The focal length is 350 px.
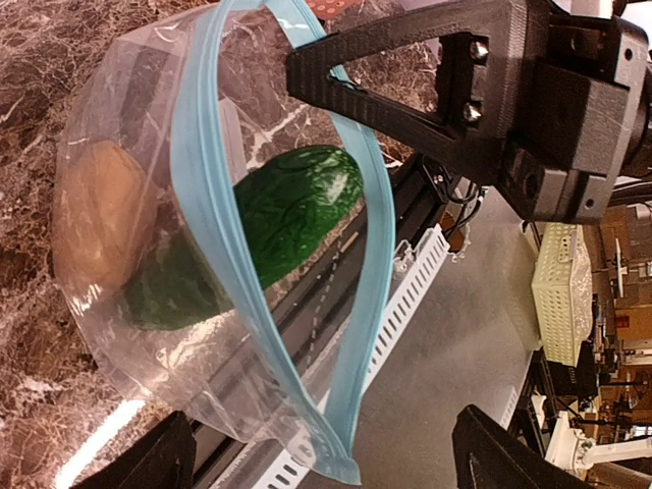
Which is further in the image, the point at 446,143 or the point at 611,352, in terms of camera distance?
the point at 611,352

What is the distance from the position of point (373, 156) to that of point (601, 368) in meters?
4.101

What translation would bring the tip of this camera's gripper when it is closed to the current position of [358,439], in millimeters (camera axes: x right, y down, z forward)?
(37, 131, 206)

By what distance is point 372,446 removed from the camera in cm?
30.8

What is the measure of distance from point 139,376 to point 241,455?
0.100 m

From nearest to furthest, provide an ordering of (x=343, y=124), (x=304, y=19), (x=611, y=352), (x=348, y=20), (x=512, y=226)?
(x=304, y=19) → (x=343, y=124) → (x=348, y=20) → (x=512, y=226) → (x=611, y=352)

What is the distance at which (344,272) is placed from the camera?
31.9 centimetres

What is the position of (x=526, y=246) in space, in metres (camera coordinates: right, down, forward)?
(0.429, 0.001, 0.631)

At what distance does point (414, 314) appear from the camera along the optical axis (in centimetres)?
37.0

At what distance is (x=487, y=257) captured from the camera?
0.505 metres

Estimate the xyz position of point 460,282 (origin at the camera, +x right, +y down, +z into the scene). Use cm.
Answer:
(19.3, 5.0, 44.1)

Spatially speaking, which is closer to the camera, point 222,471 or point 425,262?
point 222,471

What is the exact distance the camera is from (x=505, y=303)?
533 millimetres

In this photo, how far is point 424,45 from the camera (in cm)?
50.2

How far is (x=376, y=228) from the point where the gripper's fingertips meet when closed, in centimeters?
7.5

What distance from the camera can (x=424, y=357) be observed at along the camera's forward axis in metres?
0.372

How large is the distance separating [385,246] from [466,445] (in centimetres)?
7.5

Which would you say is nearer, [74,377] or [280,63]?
[74,377]

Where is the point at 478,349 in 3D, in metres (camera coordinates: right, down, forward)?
(0.233, 0.151, 0.454)

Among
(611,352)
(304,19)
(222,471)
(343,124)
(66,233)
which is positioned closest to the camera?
(304,19)

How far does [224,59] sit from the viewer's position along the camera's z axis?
0.269 meters

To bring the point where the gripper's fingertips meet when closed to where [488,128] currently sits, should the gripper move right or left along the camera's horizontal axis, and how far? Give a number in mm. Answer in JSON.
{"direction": "right", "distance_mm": 53}

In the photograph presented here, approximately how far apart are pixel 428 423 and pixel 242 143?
36.5 centimetres

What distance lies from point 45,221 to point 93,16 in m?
0.169

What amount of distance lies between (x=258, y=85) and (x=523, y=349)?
631mm

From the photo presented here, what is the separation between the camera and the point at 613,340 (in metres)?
2.830

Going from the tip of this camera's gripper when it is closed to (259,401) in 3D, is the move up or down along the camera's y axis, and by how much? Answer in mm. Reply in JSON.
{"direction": "down", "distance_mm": 64}
